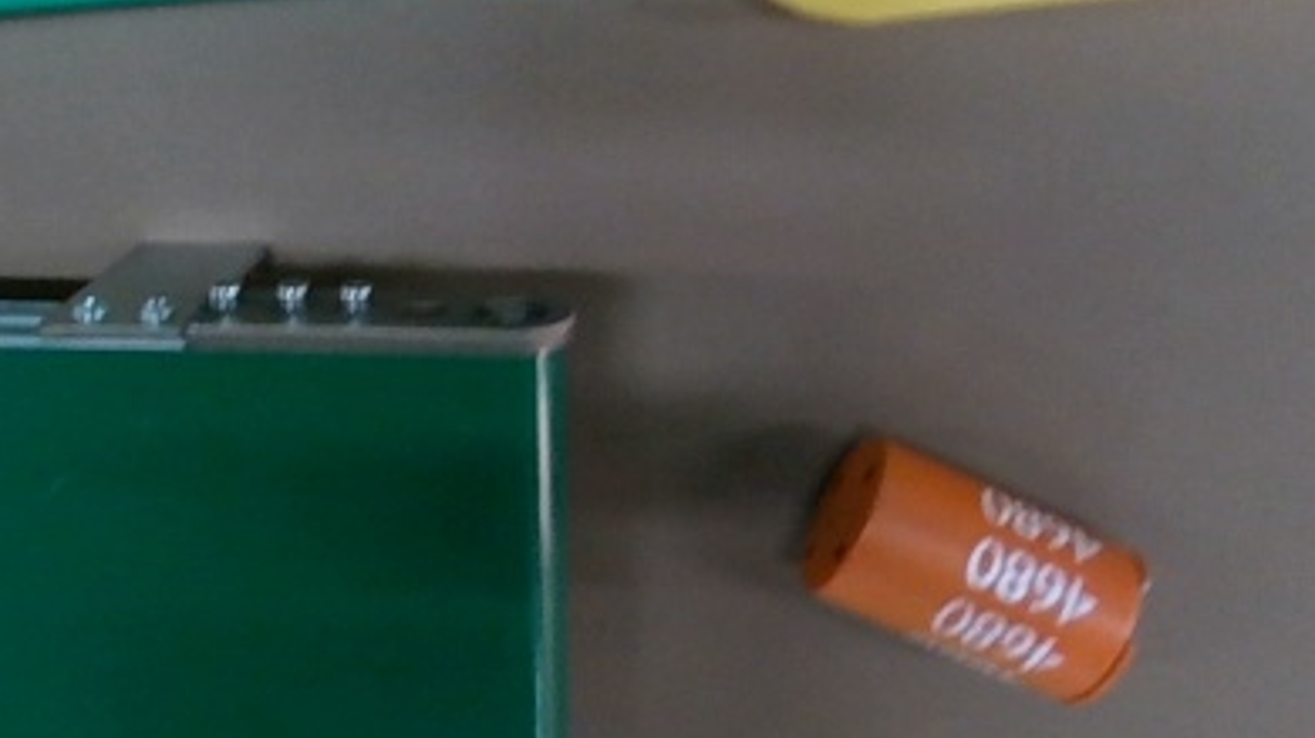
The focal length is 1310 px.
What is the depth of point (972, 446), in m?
0.355
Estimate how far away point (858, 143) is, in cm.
32.1
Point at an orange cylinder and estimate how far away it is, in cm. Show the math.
Pixel: (999, 584)
Endpoints: (818, 502), (1132, 642)
Apparent size = √((1132 - 818)² + (642 - 502)²) = 344 px
Actual size ≈ 8.7 cm
Depth = focal length × actual size / apparent size = 1310 × 8.7 / 344 = 33.1 cm
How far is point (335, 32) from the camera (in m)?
0.317
